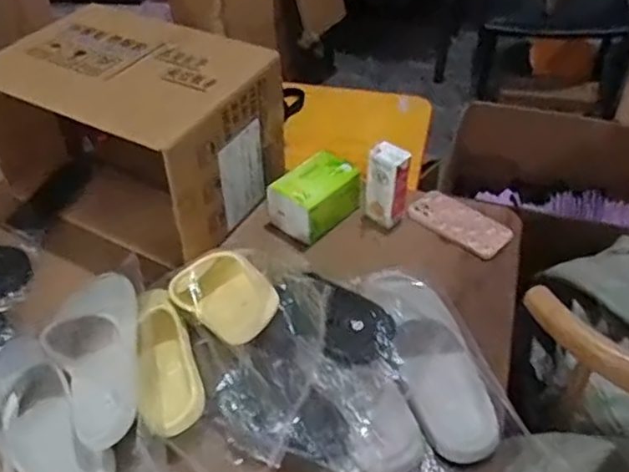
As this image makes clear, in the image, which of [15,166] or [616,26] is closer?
[15,166]

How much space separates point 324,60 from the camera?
2203 millimetres

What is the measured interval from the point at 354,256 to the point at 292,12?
125.8 cm

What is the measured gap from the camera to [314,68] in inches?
84.89

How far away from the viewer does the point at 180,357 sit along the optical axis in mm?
755

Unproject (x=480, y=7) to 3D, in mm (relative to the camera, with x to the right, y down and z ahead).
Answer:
(560, -769, 2113)

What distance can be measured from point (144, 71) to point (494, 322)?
0.604 m

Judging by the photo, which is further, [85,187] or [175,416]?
[85,187]

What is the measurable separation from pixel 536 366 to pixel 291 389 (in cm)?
57.0

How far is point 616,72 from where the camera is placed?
195.6cm

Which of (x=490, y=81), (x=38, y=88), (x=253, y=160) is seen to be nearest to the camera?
(x=38, y=88)

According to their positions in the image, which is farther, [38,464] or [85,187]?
[85,187]

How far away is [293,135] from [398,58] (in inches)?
47.48

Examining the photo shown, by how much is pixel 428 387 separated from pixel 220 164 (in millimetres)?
414

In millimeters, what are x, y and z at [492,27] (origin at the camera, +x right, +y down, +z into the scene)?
(601, -702, 2116)

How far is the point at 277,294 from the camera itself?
75.8 centimetres

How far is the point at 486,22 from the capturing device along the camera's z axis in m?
2.123

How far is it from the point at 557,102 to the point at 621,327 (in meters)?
1.224

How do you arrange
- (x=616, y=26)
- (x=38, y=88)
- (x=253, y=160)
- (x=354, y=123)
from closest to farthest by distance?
(x=38, y=88) < (x=253, y=160) < (x=354, y=123) < (x=616, y=26)

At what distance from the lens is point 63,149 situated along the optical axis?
1.071 m

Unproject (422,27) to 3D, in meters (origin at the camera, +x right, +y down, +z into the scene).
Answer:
(0.380, -0.737, 2.213)

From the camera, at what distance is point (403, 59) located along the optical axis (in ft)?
7.555

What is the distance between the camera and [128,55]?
36.24 inches
